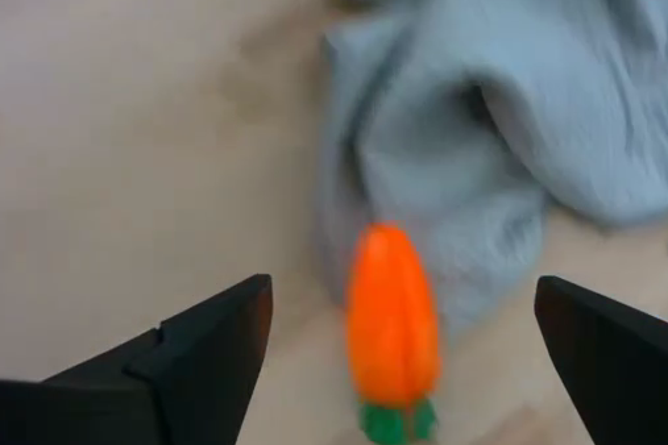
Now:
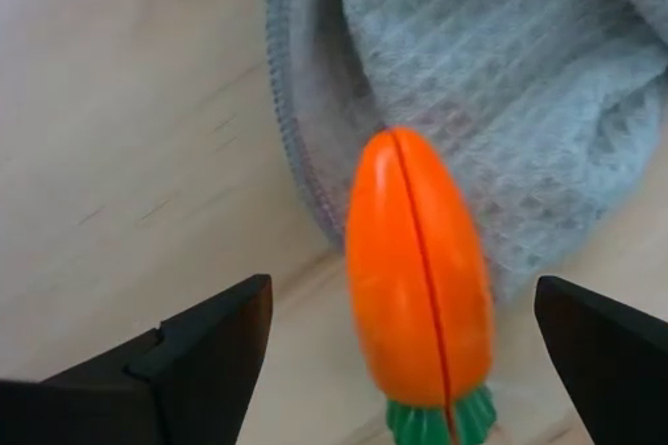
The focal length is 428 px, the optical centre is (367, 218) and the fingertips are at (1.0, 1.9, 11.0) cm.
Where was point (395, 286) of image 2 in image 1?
[380, 324]
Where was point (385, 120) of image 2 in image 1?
[377, 220]
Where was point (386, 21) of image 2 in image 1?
[384, 161]
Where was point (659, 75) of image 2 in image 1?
[540, 203]
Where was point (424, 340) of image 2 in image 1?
[397, 359]
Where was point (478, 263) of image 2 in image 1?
[433, 313]
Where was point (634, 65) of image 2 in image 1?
[525, 196]
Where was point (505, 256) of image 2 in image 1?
[448, 310]
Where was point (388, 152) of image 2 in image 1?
[380, 238]
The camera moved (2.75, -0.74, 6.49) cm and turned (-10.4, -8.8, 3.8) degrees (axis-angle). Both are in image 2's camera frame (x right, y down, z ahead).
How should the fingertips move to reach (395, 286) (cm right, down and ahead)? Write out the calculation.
Same point in image 1: (380, 324)
Lens distortion: small
Without the rotation = (380, 324) rotated by (10.4, 8.8, -3.8) degrees = (450, 242)
Parallax in x = 450 - 395 = 55 px
Pixels from centre = 450 - 367 = 83 px
Depth = (focal length * move right - pixels from centre * move ahead) / parallax = (428 * 2.75 - 83 * 6.49) / 55 = (1177 - 538.67) / 55 = 638.33 / 55 = 11.6 cm
Right of the camera = (x - centre x) * depth / focal length = (395 - 367) * 11.6 / 428 = 0.8 cm
Down from the camera = (y - centre y) * depth / focal length = (286 - 218) * 11.6 / 428 = 1.8 cm
Offset = (right, down, depth) - fingertips = (0.8, 1.8, 11.6) - (1.0, 1.9, 11.0) = (-0.2, -0.1, 0.6) cm
Between the fingers? maybe
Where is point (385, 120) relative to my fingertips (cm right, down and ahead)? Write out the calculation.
Same point in image 1: (377, 220)
Lens distortion: small
Without the rotation = (377, 220) rotated by (10.4, 8.8, -3.8) degrees = (442, 138)
Parallax in x = 442 - 385 = 57 px
Pixels from centre = 442 - 367 = 75 px
Depth = (focal length * move right - pixels from centre * move ahead) / parallax = (428 * 2.75 - 75 * 6.49) / 57 = (1177 - 486.75) / 57 = 690.25 / 57 = 12.1 cm
Right of the camera = (x - centre x) * depth / focal length = (385 - 367) * 12.1 / 428 = 0.5 cm
Down from the camera = (y - centre y) * depth / focal length = (120 - 218) * 12.1 / 428 = -2.8 cm
Offset = (right, down, depth) - fingertips = (0.5, -2.8, 12.1) - (1.0, 1.9, 11.0) = (-0.5, -4.7, 1.1) cm
Between the fingers? no
